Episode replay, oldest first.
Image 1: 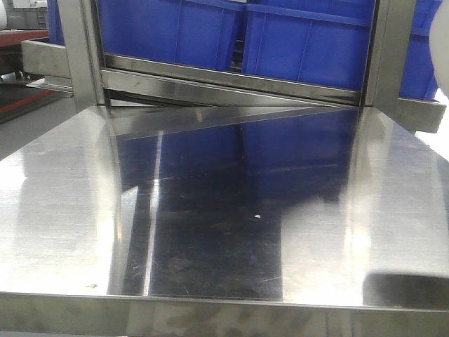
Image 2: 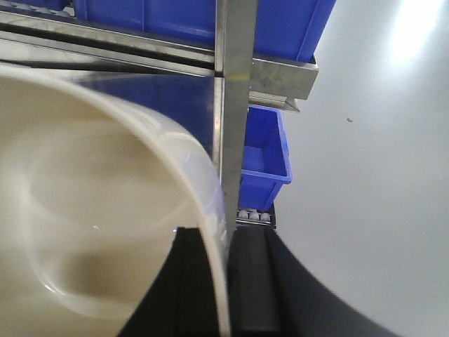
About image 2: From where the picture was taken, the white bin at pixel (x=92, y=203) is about 160 millimetres away.
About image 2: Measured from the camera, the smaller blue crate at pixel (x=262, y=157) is 1495 millimetres away.
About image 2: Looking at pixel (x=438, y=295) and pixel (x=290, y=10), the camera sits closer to pixel (x=290, y=10).
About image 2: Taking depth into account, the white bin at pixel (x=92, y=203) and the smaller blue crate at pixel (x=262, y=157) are 1353 millimetres apart.
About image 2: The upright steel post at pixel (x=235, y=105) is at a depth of 645 millimetres.
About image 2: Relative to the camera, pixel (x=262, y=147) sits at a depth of 1549 millimetres.
